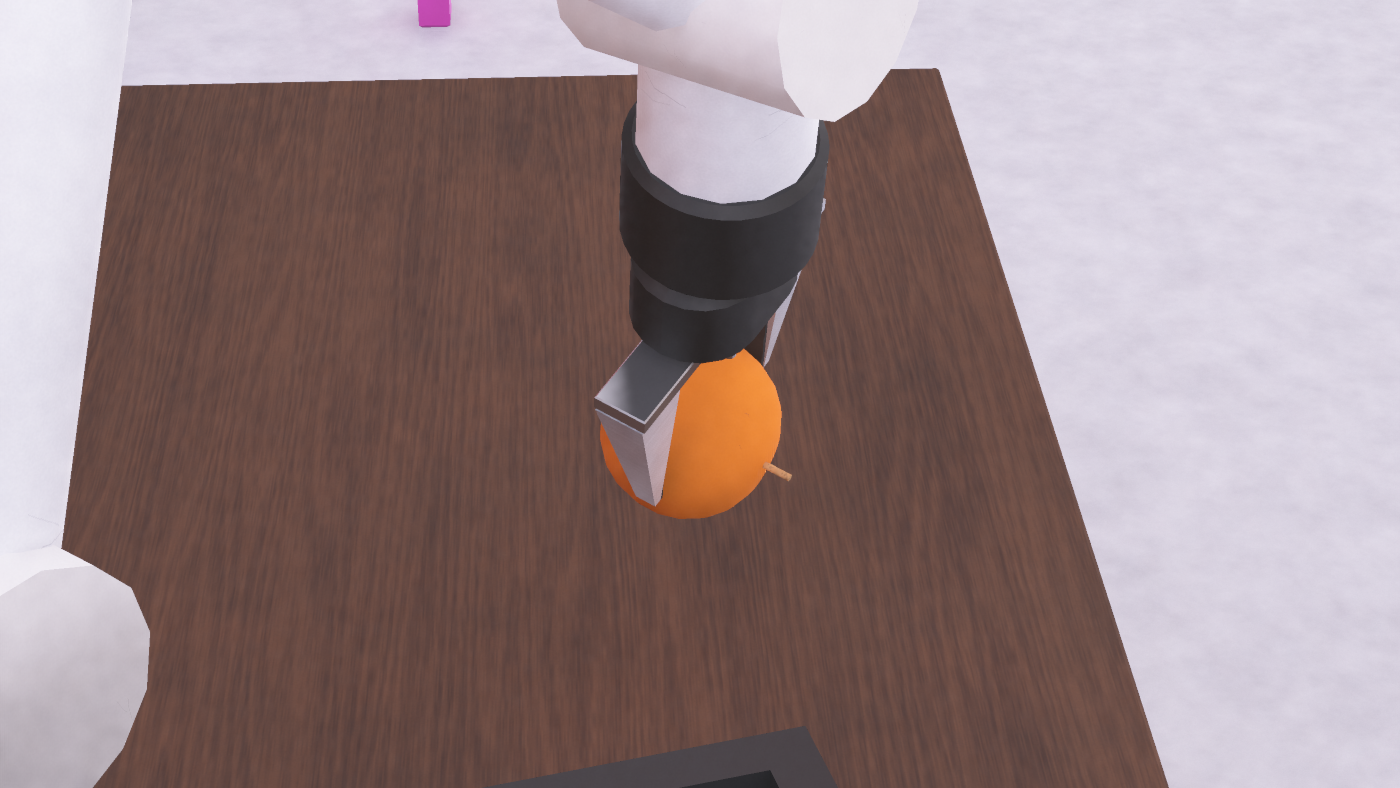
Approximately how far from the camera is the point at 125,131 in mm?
1305

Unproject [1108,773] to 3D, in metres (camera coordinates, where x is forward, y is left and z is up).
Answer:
(0.876, -0.140, -0.130)

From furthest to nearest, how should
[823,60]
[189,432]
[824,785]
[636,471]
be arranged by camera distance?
[189,432], [636,471], [823,60], [824,785]

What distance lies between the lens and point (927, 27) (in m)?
3.269

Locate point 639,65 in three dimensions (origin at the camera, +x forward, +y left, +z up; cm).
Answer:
(73.1, 1.7, 9.4)

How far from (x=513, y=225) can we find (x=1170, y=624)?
1122 millimetres

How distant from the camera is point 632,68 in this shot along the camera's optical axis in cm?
316.1

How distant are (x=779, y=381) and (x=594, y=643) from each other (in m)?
0.199

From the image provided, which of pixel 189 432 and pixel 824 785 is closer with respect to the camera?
pixel 824 785

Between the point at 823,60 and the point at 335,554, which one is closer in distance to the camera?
the point at 823,60

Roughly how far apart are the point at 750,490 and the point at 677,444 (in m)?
0.040

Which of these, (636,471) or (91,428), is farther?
(91,428)

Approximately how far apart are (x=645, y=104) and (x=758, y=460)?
0.173m

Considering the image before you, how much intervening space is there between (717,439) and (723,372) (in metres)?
0.023

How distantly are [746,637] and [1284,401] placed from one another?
1.652 m

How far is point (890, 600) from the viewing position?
0.962 meters

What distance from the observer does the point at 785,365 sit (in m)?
1.108

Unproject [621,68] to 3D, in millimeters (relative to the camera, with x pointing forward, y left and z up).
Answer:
(3161, 97, 403)

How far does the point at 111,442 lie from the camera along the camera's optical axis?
1.055 meters

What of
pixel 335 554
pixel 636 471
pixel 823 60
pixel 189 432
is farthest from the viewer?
pixel 189 432

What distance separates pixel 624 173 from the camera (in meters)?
0.763

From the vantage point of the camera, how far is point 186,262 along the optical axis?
3.892 ft

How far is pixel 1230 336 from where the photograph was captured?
260.3 centimetres
